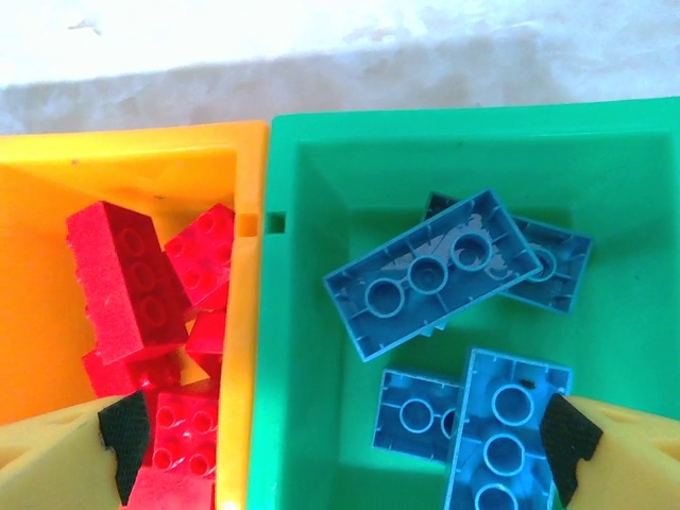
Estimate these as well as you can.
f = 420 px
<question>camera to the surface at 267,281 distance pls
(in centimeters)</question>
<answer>The camera is 12.5 cm from the surface at 267,281.</answer>
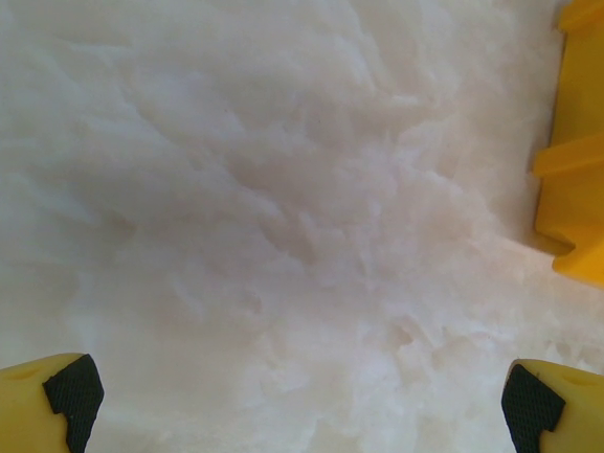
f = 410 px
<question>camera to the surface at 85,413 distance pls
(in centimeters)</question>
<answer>The camera is 8.9 cm from the surface at 85,413.</answer>
